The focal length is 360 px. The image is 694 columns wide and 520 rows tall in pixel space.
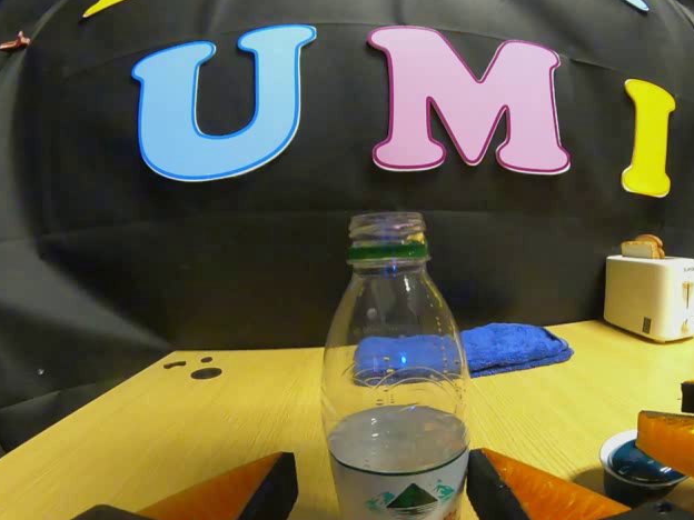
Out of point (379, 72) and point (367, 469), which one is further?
point (379, 72)

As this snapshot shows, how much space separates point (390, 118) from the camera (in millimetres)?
507

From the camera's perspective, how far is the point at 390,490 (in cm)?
10.5

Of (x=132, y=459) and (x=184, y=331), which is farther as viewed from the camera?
(x=184, y=331)

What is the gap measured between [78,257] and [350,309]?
659 mm

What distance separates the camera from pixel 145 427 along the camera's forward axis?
33.5 centimetres

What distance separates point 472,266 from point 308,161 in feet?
1.079

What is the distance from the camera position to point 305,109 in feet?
1.648

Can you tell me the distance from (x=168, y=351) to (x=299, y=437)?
1.378ft

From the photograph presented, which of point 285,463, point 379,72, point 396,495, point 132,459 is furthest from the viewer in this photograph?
point 379,72

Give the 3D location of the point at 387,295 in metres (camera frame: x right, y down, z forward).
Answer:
(0.014, 0.014, 0.124)

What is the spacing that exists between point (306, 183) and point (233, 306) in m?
0.266

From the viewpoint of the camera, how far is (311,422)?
35.9 cm

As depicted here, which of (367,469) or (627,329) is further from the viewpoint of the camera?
(627,329)

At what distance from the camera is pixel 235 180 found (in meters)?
0.524

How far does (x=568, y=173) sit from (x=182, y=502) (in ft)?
2.298

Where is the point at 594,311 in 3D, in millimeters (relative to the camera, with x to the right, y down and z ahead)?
(521, 112, 613)

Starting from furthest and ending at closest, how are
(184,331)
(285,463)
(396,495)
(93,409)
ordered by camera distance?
(184,331) > (93,409) > (285,463) > (396,495)

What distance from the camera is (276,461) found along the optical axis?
132 millimetres

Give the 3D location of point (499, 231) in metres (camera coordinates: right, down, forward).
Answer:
(0.256, -0.059, 0.560)

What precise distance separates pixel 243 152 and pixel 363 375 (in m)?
0.483

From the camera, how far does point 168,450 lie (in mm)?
289

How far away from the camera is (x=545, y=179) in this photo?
539 millimetres
